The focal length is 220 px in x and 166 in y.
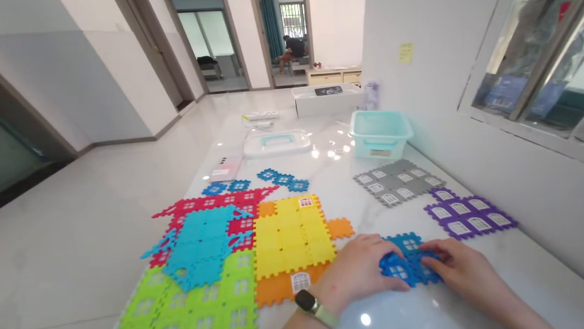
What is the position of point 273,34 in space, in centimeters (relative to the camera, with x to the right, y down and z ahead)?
(-56.2, -499.7, 574.3)

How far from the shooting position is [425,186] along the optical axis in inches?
21.52

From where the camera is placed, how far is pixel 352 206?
1.727 feet

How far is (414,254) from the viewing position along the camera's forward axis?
413 millimetres

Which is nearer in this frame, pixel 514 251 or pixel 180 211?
pixel 514 251

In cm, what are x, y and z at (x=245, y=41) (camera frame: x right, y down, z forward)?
(-79.2, -272.5, 336.6)

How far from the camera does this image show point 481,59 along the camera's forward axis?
36.6 centimetres

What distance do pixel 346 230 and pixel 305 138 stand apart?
0.477m

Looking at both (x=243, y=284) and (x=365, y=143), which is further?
(x=365, y=143)

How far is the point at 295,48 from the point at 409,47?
5.588m

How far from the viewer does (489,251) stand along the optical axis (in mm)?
403

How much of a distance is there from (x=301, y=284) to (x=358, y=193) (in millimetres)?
260

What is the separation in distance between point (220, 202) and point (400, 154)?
0.537 meters

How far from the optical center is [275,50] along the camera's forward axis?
612.2 cm

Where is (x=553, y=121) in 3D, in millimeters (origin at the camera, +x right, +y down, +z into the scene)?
(528, -109, 374)

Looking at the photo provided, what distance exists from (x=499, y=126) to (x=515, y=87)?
108mm

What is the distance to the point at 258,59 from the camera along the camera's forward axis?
3.643m

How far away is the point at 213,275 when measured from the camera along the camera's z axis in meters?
0.450

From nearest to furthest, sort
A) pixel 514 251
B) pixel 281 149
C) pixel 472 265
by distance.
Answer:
1. pixel 472 265
2. pixel 514 251
3. pixel 281 149

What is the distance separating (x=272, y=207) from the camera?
0.560 m

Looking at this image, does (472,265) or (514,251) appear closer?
(472,265)

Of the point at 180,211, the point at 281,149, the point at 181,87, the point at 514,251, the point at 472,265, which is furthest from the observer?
the point at 181,87

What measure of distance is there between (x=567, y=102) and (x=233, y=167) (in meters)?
0.828
